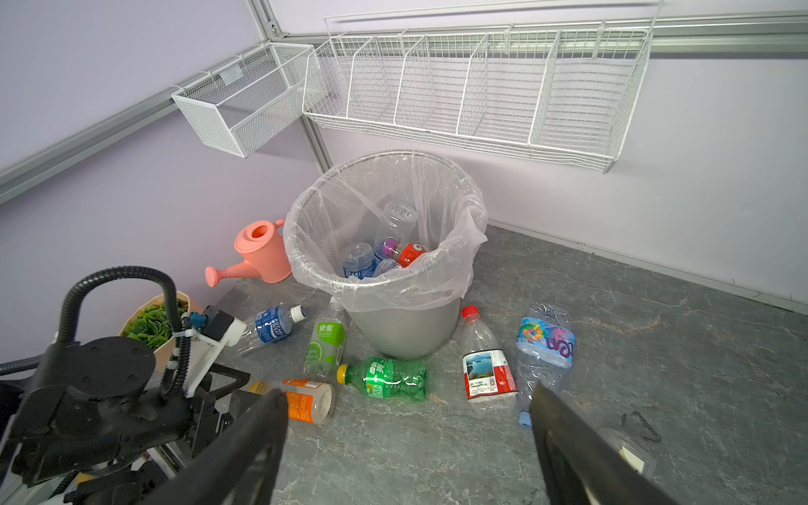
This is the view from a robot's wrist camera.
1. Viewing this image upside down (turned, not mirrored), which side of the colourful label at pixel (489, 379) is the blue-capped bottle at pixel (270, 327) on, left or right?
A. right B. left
A.
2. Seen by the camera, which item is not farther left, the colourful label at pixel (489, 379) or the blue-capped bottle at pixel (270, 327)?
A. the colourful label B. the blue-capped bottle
A.
